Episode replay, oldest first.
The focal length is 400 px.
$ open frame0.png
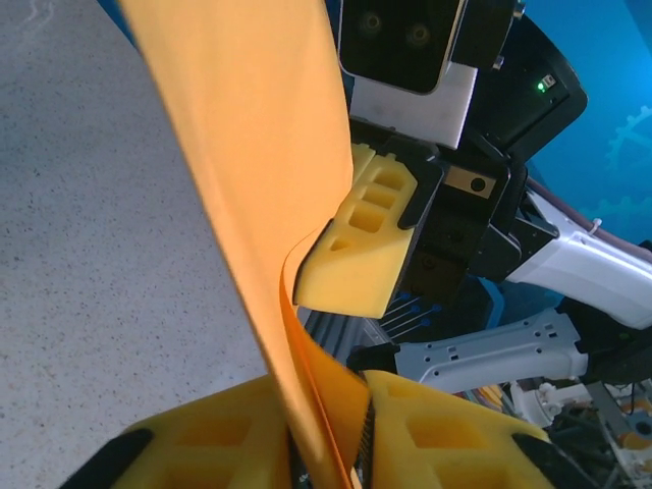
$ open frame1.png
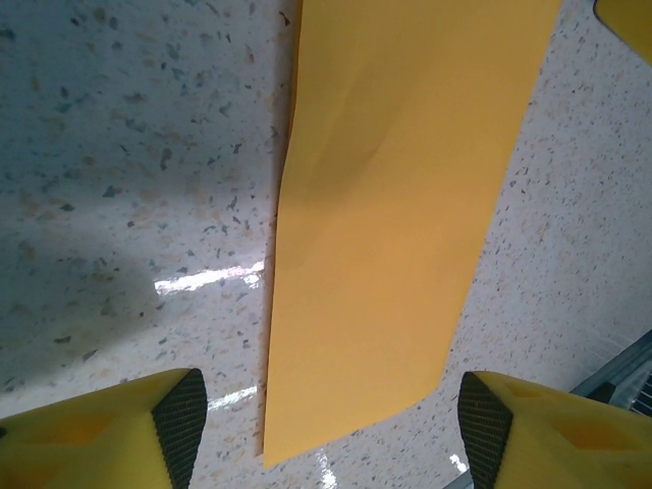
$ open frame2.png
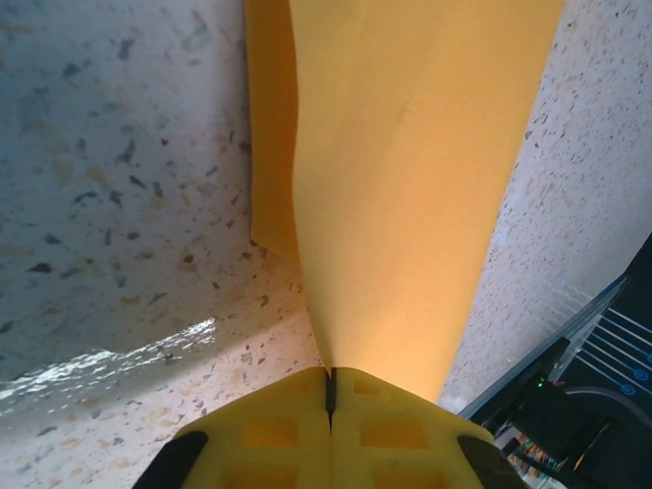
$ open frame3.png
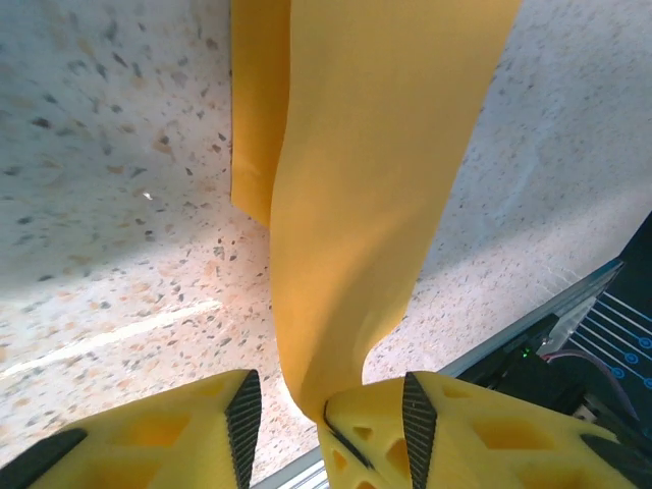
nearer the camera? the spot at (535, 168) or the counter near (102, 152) counter near (102, 152)
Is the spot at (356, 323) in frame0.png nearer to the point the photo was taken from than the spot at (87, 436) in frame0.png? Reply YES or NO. NO.
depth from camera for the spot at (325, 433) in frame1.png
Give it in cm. 17
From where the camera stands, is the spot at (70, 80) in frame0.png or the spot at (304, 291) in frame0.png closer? spot at (304, 291) in frame0.png
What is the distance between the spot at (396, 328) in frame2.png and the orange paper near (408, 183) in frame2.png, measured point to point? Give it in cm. 6
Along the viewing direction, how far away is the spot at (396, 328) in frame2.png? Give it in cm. 14
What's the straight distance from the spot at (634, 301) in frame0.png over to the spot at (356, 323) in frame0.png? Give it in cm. 49
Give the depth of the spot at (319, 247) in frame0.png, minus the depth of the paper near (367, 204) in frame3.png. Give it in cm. -2
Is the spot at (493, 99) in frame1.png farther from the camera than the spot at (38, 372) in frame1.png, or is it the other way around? spot at (493, 99) in frame1.png
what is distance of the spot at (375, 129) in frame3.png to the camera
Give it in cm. 12
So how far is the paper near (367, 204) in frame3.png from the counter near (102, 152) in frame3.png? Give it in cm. 8
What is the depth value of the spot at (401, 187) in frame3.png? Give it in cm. 15
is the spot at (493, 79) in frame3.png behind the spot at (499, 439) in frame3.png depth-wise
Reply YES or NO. YES.
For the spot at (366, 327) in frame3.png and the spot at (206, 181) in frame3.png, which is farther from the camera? spot at (366, 327) in frame3.png
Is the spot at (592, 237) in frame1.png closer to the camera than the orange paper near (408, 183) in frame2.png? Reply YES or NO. NO.
